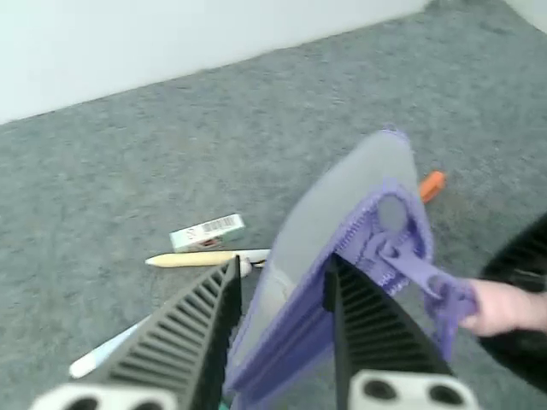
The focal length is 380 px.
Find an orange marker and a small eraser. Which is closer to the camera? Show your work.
Orange marker: at (432, 185), depth ≈ 36.8 cm
Small eraser: at (208, 235), depth ≈ 31.5 cm
Comparison: 31.5 < 36.8
Closer: small eraser
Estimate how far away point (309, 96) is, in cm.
45.5
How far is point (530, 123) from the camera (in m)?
0.448
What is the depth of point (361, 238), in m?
0.136
